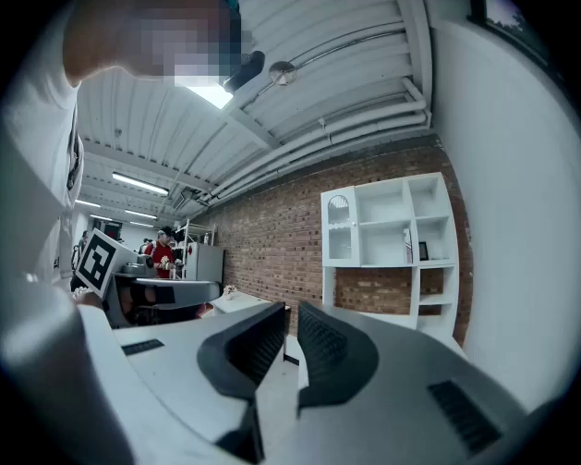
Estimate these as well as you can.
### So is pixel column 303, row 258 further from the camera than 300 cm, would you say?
no

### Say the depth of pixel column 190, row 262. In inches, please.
Along the camera's viewing axis, pixel column 190, row 262 is 82.5 in out.

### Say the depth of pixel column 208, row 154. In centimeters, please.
The depth of pixel column 208, row 154 is 188.4 cm.

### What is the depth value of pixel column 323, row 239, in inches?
Seen from the camera, pixel column 323, row 239 lies at a depth of 43.9 in.

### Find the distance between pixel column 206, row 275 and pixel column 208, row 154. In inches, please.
Taking depth into account, pixel column 206, row 275 and pixel column 208, row 154 are 78.0 in apart.

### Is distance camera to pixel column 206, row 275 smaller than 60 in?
no

